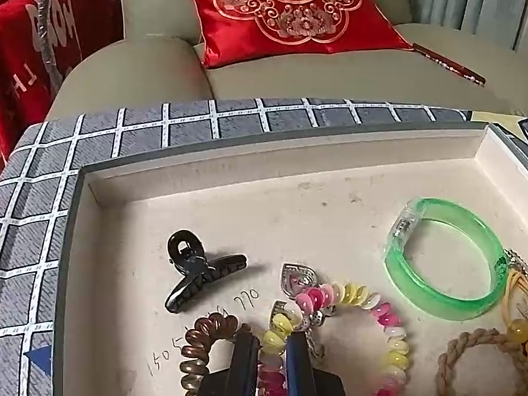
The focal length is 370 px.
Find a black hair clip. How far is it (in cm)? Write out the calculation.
Position in the image: (185, 252)
Edges: (173, 234), (206, 284)
Size in pixels = √((206 − 173)² + (284 − 234)²) = 60 px
Physical size ≈ 2.8 cm
Depth = focal length × physical size ÷ size in pixels = 370 × 2.8 ÷ 60 = 17.3 cm
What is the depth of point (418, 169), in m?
0.244
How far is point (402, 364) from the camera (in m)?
0.152
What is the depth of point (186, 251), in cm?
17.1
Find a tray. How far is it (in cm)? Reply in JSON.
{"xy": [317, 201], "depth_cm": 21.9}
